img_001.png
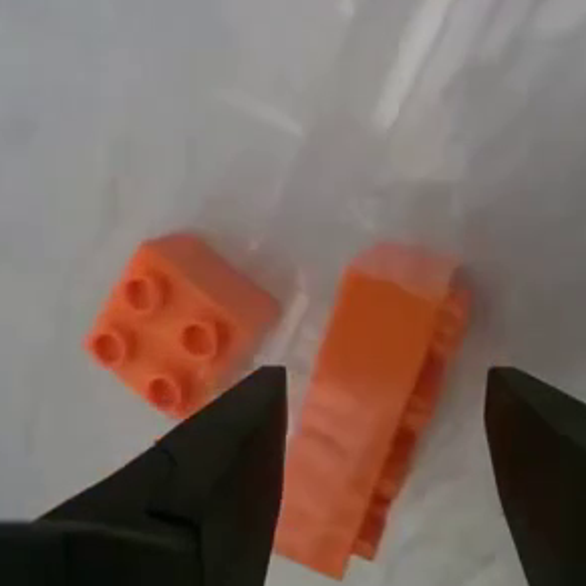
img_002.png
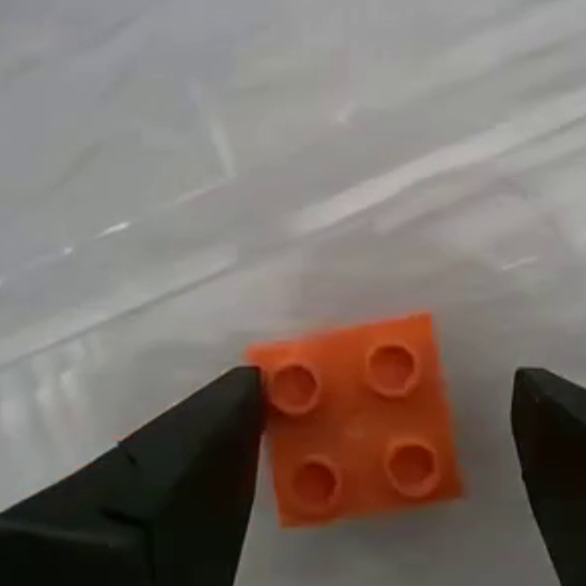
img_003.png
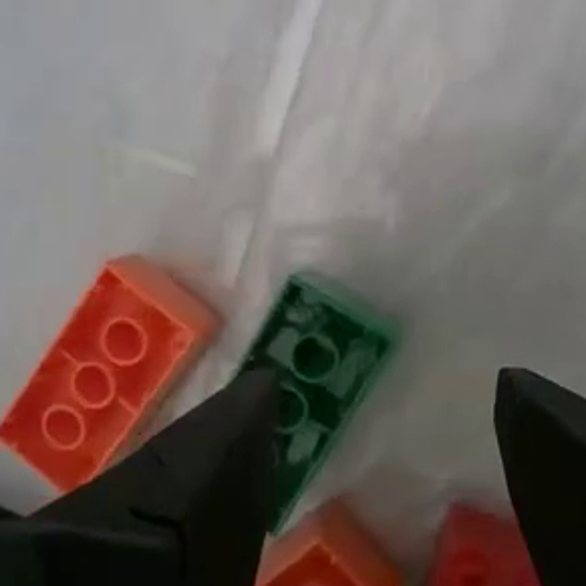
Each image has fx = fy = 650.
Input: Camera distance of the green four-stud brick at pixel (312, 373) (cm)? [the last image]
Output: Its depth is about 17 centimetres.
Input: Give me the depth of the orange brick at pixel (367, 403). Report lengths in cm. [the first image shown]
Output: It's 12 centimetres away.
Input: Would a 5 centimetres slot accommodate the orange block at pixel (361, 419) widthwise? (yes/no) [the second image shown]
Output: yes
